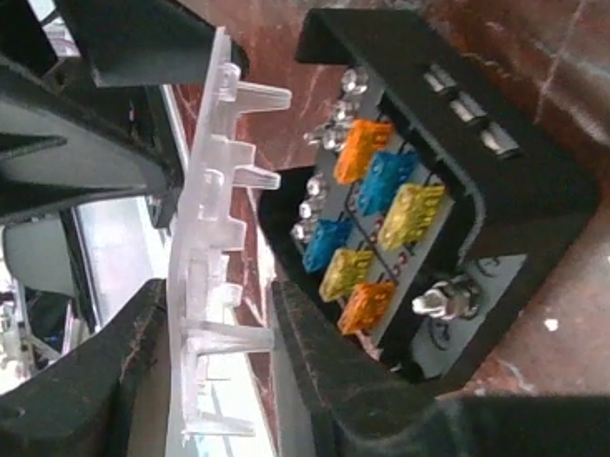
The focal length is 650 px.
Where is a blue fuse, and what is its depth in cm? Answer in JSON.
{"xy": [388, 170], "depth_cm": 16.1}
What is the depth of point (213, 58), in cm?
16.6
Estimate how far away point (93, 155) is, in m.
0.201
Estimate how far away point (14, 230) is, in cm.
207.5
